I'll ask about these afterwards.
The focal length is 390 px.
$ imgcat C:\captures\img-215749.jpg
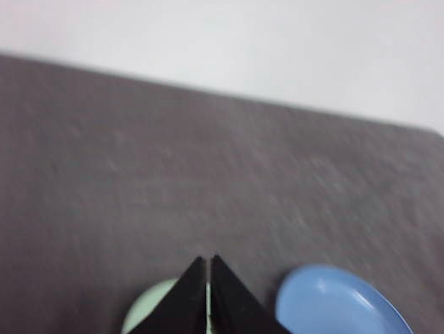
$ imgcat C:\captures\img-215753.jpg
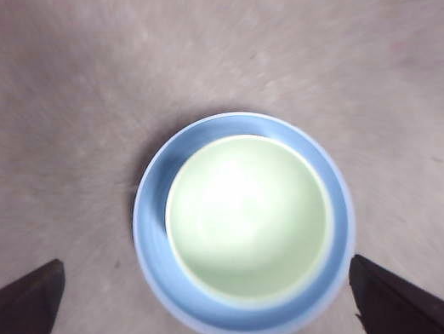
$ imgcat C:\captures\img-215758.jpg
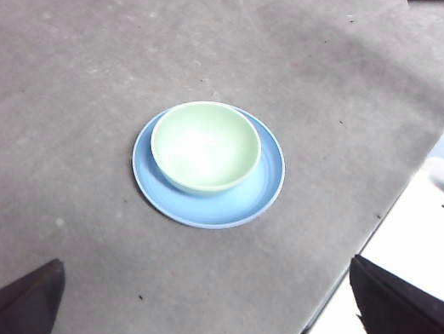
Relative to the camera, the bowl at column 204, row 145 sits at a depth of 21.1 inches.
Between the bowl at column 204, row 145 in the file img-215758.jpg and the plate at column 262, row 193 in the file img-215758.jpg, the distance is 4.2 inches.
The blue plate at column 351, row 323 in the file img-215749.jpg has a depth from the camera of 19.6 inches.
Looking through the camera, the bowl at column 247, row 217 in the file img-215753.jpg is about 14.2 inches away.
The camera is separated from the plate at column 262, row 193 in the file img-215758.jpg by 19.8 inches.
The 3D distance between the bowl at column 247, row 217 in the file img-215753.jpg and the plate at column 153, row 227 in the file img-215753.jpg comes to 3.4 inches.
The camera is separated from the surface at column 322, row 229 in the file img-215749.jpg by 24.9 inches.
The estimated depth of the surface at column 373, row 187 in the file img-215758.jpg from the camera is 21.5 inches.
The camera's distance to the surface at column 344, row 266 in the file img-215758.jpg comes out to 18.6 inches.
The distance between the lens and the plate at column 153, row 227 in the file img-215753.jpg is 13.4 inches.
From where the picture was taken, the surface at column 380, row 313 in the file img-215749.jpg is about 20.5 inches away.
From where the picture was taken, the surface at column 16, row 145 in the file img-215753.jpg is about 13.4 inches away.
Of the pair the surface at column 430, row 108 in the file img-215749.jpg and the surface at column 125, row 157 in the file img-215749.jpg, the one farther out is the surface at column 430, row 108 in the file img-215749.jpg.
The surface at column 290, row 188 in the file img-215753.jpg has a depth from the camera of 13.7 inches.
